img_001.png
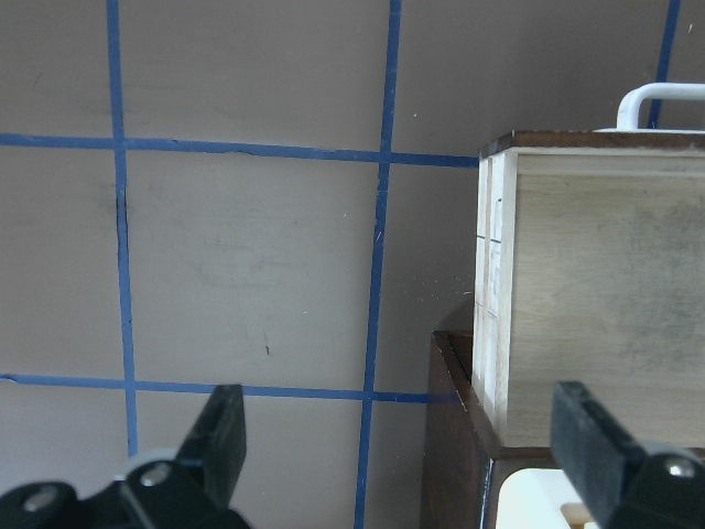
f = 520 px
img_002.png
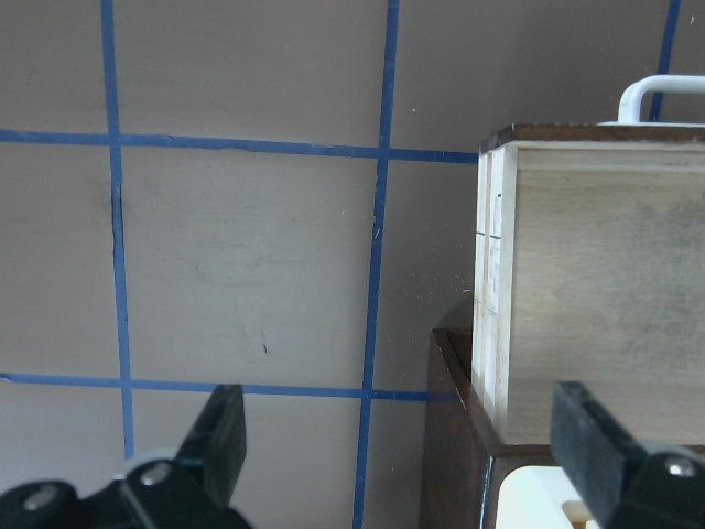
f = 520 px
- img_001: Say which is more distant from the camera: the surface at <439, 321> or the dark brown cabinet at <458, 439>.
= surface at <439, 321>
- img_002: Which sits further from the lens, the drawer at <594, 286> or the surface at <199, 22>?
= surface at <199, 22>
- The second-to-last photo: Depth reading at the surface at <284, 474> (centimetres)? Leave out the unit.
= 53.7
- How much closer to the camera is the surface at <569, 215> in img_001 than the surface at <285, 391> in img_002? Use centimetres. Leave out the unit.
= 14.5
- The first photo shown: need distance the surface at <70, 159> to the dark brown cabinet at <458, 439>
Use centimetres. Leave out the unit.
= 41.1
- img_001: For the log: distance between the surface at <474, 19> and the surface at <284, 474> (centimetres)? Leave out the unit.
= 47.4
